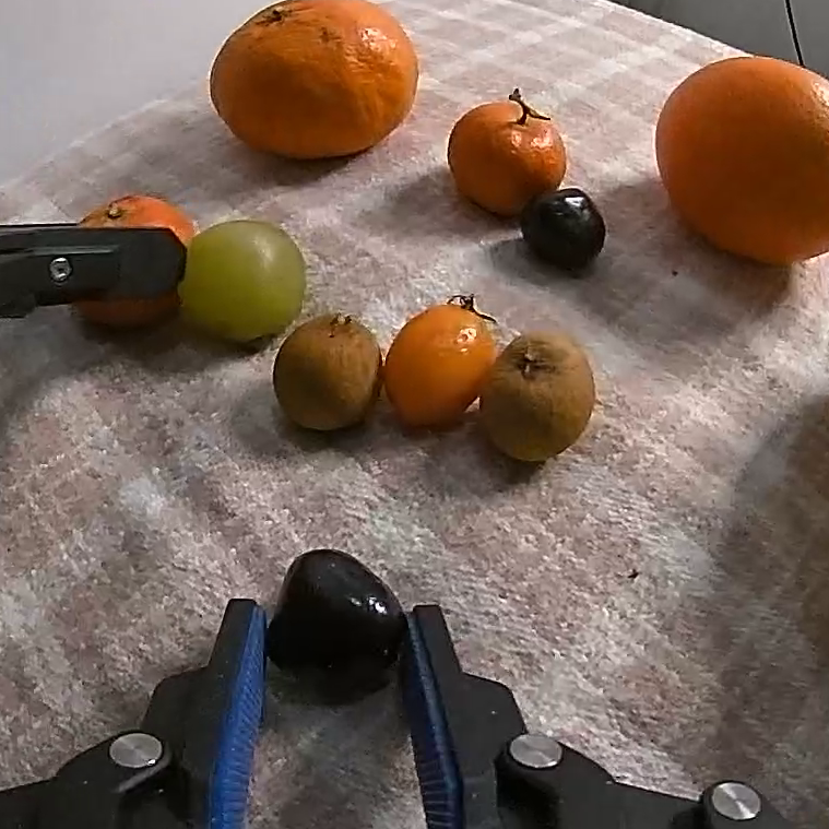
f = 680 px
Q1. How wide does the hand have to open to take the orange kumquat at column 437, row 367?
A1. The orange kumquat at column 437, row 367 has a width of 3.2 cm.

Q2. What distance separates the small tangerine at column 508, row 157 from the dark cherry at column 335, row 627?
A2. The 3D distance between the small tangerine at column 508, row 157 and the dark cherry at column 335, row 627 comes to 14.5 cm.

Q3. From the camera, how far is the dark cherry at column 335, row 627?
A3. From the lens, the dark cherry at column 335, row 627 is about 11.4 cm away.

